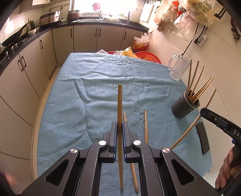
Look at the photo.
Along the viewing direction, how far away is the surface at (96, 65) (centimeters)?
38.7 centimetres.

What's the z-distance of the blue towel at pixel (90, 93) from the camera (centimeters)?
28.9 centimetres.

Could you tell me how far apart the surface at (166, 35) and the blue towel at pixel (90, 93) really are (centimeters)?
98.0 centimetres.

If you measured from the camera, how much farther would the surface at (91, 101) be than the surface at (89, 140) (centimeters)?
6.6 centimetres.

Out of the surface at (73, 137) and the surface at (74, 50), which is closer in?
The surface at (73, 137).

